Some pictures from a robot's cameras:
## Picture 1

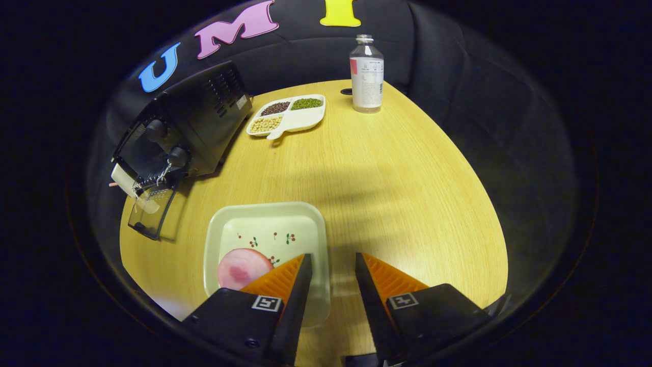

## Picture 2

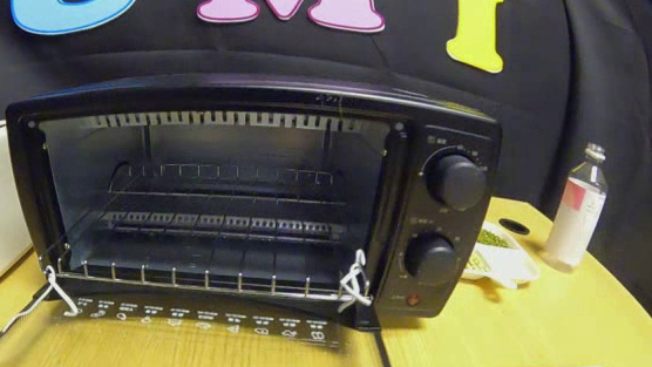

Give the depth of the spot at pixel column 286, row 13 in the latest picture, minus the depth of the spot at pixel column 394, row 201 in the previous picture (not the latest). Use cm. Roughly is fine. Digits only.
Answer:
50
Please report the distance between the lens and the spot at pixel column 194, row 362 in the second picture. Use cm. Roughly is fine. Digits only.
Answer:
22
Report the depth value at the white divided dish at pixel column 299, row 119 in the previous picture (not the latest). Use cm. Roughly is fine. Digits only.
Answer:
28
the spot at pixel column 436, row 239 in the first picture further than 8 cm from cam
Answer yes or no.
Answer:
yes
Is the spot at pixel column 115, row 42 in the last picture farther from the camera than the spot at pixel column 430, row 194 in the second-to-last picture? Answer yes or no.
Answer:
yes
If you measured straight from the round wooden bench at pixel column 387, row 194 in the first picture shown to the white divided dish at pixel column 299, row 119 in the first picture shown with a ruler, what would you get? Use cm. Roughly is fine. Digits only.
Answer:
22
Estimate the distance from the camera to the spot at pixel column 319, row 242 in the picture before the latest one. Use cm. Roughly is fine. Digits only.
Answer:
16
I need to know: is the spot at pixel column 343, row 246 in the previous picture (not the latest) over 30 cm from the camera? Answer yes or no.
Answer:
no
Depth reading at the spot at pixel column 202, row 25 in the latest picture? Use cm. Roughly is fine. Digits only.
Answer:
65
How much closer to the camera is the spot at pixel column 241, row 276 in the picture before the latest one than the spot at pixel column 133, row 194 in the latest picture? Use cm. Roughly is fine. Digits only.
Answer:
22
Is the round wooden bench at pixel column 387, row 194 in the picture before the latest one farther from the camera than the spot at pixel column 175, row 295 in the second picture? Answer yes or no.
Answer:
no
